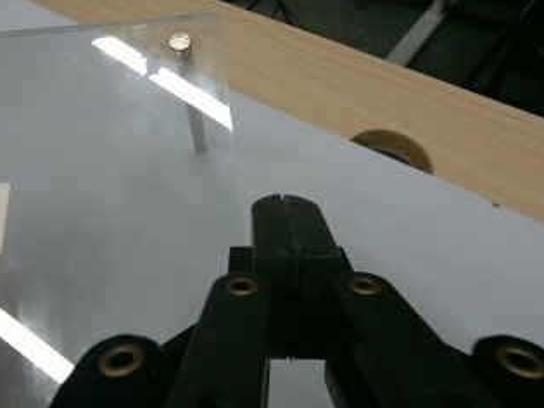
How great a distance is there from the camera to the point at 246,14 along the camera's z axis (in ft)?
0.937

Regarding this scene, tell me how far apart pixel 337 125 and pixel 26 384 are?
196mm

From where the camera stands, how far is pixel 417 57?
4.167 feet

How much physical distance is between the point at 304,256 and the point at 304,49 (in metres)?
0.223

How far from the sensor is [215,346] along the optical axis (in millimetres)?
57

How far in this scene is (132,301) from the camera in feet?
0.493

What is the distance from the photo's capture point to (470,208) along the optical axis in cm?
16.8

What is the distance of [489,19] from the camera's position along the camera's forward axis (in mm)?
1377

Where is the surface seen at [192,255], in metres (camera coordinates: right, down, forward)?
(-0.035, 0.022, 0.163)

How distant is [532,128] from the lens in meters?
0.227

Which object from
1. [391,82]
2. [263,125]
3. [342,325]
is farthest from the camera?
[391,82]

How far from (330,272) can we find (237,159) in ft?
0.394

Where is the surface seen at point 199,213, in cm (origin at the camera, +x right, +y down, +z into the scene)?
(-3.4, 0.4, 17.4)

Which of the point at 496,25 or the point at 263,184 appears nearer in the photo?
the point at 263,184

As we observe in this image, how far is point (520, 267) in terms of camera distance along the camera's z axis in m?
0.155

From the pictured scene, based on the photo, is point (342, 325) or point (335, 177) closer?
point (342, 325)

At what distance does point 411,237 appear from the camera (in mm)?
163

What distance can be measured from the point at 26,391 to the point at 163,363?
3.55 inches

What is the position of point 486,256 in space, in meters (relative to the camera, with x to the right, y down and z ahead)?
(0.087, 0.021, 0.158)

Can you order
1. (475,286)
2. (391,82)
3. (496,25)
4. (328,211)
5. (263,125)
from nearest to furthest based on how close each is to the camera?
(475,286) → (328,211) → (263,125) → (391,82) → (496,25)

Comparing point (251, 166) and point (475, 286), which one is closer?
point (475, 286)
